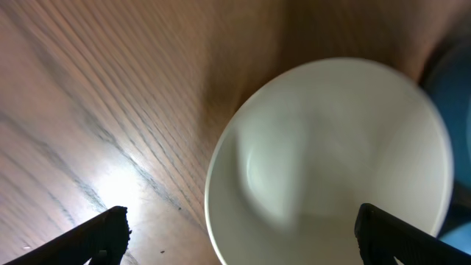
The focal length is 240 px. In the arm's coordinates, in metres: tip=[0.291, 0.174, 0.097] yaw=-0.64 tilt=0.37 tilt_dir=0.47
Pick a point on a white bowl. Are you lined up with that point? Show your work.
White bowl: at (333, 144)
Spot straight below the gripper: (214, 158)
Offset right in the image ≈ 0.106 m
Offset up in the image ≈ 0.010 m
Image right, in the arm's axes = (cos(yaw), sin(yaw)) = (cos(-0.64), sin(-0.64)) = (0.802, -0.597)
Image up, in the arm's axes = (-sin(yaw), cos(yaw)) = (0.597, 0.802)
Move = offset right * image right + offset up * image up = 0.106 * (0.802, -0.597) + 0.010 * (0.597, 0.802) = (0.091, -0.055) m
New position = tip + move = (0.291, 0.174) + (0.091, -0.055) = (0.382, 0.119) m
Distance to move = sqrt(0.091^2 + (-0.055)^2) = 0.106 m
Lined up (within 0.02 m)? 0.106 >= 0.02, so no
